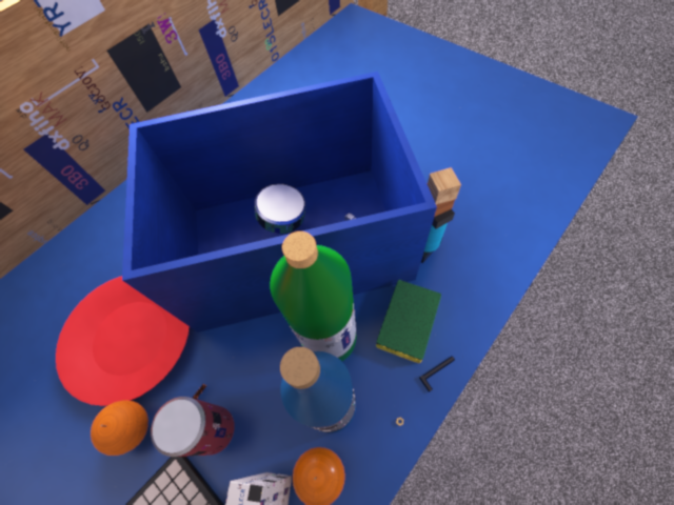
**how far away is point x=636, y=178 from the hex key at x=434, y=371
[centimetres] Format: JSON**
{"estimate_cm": 184.8}

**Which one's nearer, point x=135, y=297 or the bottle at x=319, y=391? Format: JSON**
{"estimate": "bottle at x=319, y=391"}

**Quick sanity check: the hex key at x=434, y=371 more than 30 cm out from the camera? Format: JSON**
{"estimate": true}

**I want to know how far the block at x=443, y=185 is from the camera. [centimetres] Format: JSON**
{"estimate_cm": 49.2}

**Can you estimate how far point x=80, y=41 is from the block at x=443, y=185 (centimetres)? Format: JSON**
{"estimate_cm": 61.3}

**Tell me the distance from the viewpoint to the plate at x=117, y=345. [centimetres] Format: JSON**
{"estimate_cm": 62.2}

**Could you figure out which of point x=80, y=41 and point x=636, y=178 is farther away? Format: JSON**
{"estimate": "point x=636, y=178"}

